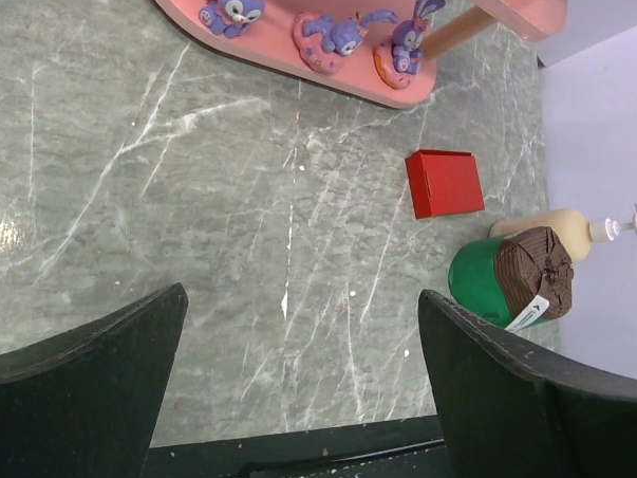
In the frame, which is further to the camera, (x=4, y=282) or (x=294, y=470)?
(x=294, y=470)

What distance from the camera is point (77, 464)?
8.3cm

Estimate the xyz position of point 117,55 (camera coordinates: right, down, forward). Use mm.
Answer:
(-160, -146, 329)

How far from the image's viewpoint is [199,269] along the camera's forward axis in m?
0.34

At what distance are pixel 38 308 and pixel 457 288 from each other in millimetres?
459

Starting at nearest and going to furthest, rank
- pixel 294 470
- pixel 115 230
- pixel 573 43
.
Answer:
pixel 115 230 → pixel 294 470 → pixel 573 43

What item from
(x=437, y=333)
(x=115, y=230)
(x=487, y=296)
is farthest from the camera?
(x=487, y=296)

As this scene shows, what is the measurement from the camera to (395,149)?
1.731 ft

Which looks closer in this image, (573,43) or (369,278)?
(369,278)

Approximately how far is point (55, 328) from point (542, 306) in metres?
0.47

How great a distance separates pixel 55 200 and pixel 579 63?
3.185ft

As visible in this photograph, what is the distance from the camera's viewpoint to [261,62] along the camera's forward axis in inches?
15.71

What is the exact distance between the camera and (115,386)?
9.9 centimetres

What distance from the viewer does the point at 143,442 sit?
11.4cm

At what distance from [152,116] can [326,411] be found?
0.31 metres

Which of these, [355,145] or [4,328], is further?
[355,145]

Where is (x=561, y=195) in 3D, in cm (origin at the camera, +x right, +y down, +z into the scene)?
(48.9, -8.8, 82.9)

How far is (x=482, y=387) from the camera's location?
0.09m

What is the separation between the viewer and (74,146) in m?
0.30

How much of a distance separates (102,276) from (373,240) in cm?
28.5

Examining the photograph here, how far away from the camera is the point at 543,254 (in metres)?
0.49

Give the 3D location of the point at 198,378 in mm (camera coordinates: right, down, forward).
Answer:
(-96, 111, 328)

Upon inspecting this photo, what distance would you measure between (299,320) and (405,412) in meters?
0.18
